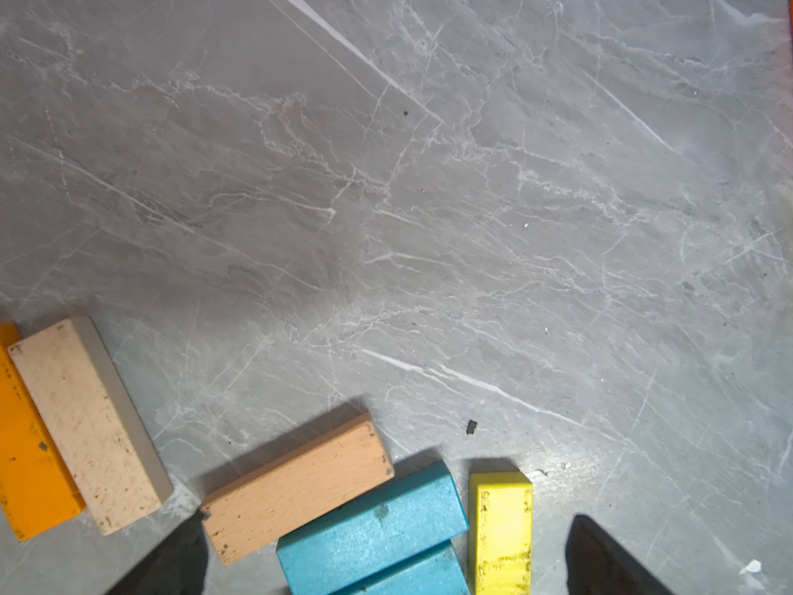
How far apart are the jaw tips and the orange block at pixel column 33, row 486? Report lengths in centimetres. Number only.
17.6

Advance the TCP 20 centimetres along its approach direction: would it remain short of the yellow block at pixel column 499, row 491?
Nope

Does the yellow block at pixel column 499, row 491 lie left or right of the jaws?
right

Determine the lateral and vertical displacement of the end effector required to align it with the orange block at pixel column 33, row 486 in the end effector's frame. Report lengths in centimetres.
15.6 left, 5.4 down

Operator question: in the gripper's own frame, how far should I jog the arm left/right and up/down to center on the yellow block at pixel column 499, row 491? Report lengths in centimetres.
5.4 right, 7.4 down

